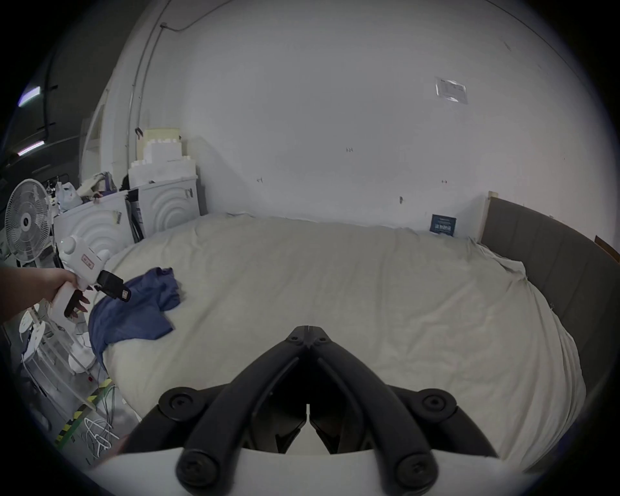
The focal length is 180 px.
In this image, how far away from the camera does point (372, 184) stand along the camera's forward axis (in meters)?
1.032

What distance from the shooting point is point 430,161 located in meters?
0.863

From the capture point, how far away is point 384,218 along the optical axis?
1083 mm

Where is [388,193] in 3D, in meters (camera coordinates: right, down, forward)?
(0.479, -0.331, 1.021)

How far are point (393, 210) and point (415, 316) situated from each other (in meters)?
0.829

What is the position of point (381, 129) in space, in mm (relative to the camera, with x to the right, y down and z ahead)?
(424, -703, 887)

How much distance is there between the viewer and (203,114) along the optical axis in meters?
1.171

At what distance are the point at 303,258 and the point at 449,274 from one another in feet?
1.729

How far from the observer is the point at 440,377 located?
0.223 m

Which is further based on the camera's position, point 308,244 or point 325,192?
point 325,192

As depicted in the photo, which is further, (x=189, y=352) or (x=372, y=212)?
(x=372, y=212)

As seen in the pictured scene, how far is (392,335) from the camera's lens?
13.12 inches

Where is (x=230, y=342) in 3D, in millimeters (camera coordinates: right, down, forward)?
(-161, 189, 316)

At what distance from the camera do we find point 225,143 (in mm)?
1219

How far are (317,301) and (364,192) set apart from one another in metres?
0.846

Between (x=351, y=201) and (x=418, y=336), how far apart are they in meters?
0.930

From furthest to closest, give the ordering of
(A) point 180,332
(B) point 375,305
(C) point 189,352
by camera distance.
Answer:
(B) point 375,305 → (A) point 180,332 → (C) point 189,352

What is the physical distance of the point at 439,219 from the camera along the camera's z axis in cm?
96.2

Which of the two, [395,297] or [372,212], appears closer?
[395,297]

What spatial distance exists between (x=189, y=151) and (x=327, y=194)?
4.651 ft

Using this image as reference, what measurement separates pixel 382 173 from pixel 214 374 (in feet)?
3.836

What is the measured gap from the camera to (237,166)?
4.149ft

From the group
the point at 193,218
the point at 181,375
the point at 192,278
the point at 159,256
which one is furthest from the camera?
the point at 193,218
